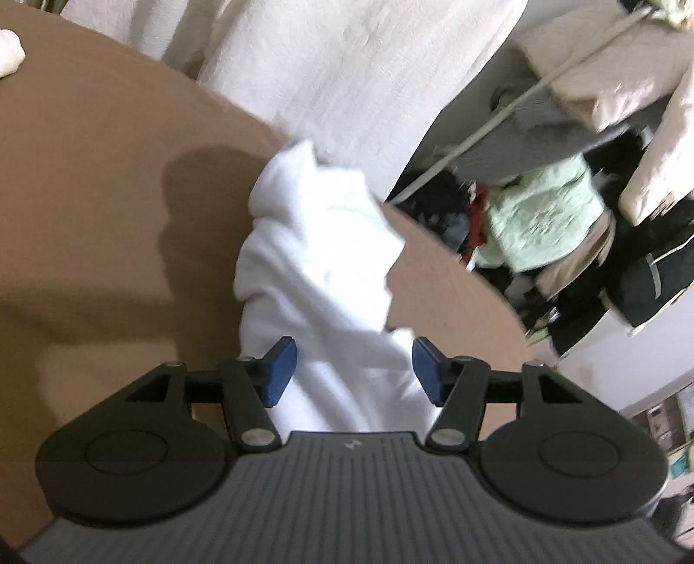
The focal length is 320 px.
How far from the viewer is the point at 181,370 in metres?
0.086

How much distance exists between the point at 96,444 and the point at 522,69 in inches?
40.08

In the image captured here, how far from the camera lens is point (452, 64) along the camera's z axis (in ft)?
1.698

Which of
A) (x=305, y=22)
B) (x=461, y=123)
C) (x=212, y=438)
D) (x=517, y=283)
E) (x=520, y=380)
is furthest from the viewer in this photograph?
(x=517, y=283)

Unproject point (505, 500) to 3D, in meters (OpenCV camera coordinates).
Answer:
(0.029, 0.040, 0.046)

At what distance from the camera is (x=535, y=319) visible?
4.694 ft

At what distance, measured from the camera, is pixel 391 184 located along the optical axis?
2.280 feet

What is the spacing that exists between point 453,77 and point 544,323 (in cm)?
130.6

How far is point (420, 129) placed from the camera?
2.021ft

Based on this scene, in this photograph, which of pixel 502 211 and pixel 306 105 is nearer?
pixel 306 105

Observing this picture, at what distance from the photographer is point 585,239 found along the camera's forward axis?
902 millimetres

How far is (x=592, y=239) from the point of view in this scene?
2.941 feet

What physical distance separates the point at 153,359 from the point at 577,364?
290.7 cm

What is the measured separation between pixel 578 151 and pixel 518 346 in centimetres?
49.0

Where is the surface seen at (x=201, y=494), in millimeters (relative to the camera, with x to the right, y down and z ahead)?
(-28, 39, 46)

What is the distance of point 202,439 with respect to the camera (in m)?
0.060

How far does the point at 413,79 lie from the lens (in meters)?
0.532

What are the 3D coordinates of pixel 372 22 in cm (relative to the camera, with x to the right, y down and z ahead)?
(3.5, -47.2, 43.3)

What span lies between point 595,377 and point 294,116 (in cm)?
287.1

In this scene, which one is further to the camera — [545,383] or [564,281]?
[564,281]

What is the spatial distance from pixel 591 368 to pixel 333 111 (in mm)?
2770

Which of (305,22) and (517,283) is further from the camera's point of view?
(517,283)

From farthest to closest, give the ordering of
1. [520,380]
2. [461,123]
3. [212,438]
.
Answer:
[461,123]
[520,380]
[212,438]
